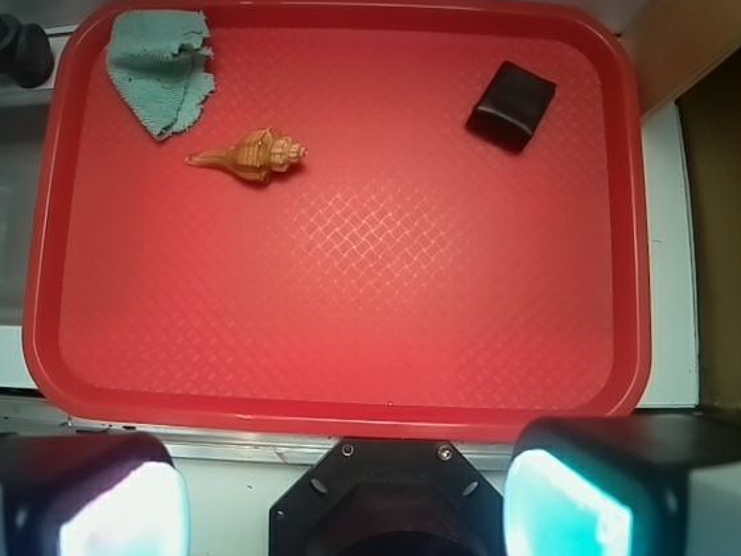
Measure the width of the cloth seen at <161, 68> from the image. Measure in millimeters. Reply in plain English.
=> Width-wise, the cloth seen at <161, 68> comes in at 73 millimeters.
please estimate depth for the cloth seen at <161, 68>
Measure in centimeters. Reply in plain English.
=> The cloth seen at <161, 68> appears at a camera distance of 30.2 centimeters.
